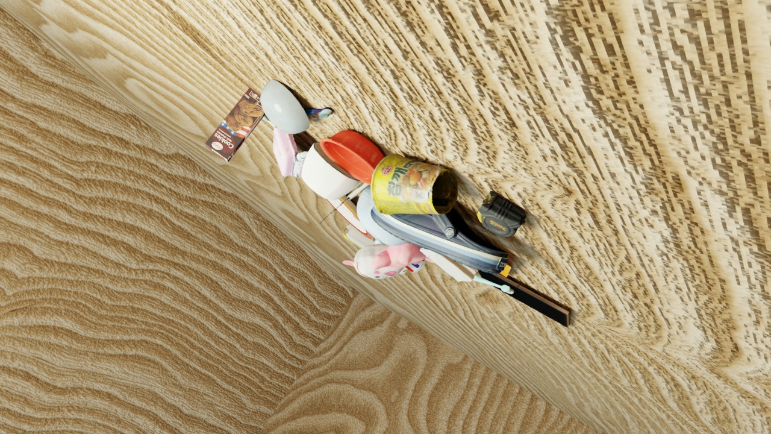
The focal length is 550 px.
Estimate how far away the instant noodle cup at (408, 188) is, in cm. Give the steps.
Edge pixels: (370, 184), (457, 184)
True size: about 13.4 cm
Size in pixels = 457 - 370 = 87 px
Depth = focal length * true size / size in pixels = 550 * 13.4 / 87 = 84.7 cm
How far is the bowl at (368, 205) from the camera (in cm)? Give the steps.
Edge pixels: (362, 190), (399, 245)
True size: about 13.6 cm
Size in pixels = sqrt((399 - 362)^2 + (245 - 190)^2) = 66 px
Depth = focal length * true size / size in pixels = 550 * 13.6 / 66 = 113.3 cm
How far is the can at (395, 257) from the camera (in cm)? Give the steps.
Edge pixels: (373, 268), (419, 248)
True size: about 12.4 cm
Size in pixels = sqrt((419 - 373)^2 + (268 - 248)^2) = 50 px
Depth = focal length * true size / size in pixels = 550 * 12.4 / 50 = 136.4 cm
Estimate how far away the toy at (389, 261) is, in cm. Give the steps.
Edge pixels: (344, 264), (423, 254)
True size: about 18.3 cm
Size in pixels = sqrt((423 - 344)^2 + (264 - 254)^2) = 80 px
Depth = focal length * true size / size in pixels = 550 * 18.3 / 80 = 125.8 cm
